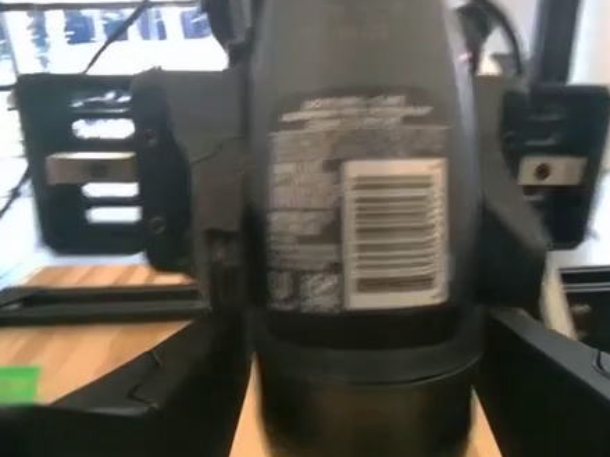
Checking: how far is point (348, 414) from my camera right now? Answer: About 7.0 centimetres.
how far point (549, 439) from the cap at pixel (293, 356) Answer: About 4.4 centimetres.
Quick one: depth of the cap at pixel (293, 356)? Answer: About 7.2 centimetres.
Is it point (585, 121) or point (332, 342) that's farther from the camera? Answer: Point (585, 121).
how far away is point (305, 54) from the camera in this shot Answer: About 6.8 centimetres.
What depth would a depth sensor at the camera report for point (506, 196)? Answer: About 8.2 centimetres.
Check: point (549, 439) nearer than 20 centimetres to camera? Reply YES or NO. Answer: YES.
What is the depth value of point (424, 217)? Answer: About 6.5 centimetres.
